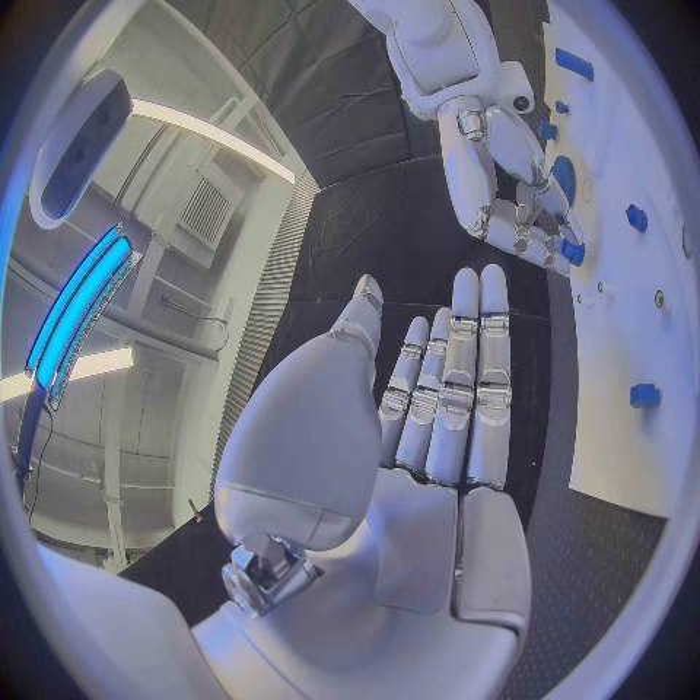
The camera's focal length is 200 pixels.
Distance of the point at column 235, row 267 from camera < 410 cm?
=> yep
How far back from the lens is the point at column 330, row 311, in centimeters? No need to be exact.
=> 97 cm
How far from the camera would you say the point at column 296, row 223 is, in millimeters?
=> 1369 mm
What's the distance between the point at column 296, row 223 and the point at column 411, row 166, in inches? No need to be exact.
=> 36 in
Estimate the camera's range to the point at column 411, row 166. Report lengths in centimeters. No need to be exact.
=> 85 cm
